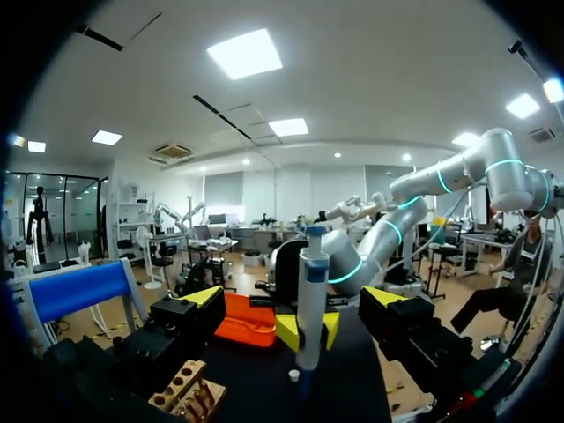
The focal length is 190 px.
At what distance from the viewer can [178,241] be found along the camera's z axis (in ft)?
10.27

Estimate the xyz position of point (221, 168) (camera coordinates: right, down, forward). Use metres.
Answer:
(-2.101, -1.570, 5.256)

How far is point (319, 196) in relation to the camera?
17.231ft

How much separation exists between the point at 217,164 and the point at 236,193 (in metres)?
1.23

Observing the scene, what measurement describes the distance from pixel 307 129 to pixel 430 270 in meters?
2.93

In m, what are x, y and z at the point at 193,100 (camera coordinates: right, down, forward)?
(-1.267, -1.567, 1.814)

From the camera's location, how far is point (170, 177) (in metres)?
4.80

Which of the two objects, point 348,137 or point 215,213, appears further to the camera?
point 215,213

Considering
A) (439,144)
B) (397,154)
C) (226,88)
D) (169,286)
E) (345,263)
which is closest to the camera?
(345,263)

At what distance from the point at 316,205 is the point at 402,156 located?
2.74 m

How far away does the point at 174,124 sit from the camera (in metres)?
2.32

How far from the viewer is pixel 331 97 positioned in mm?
2028

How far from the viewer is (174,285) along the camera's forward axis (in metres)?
2.44

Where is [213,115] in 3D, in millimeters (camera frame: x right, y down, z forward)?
(-1166, -1581, 2334)

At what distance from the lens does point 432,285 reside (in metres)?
2.15

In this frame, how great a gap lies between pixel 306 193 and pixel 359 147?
2116 millimetres

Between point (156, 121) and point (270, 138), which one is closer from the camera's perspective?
point (156, 121)

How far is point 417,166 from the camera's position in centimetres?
461.5

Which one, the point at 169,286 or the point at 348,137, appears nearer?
the point at 169,286

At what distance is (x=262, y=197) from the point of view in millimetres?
5549

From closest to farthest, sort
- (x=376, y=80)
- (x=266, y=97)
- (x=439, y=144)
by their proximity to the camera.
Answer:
1. (x=376, y=80)
2. (x=266, y=97)
3. (x=439, y=144)

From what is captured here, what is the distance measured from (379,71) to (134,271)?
202.39 inches

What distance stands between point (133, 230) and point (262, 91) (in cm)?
418.4
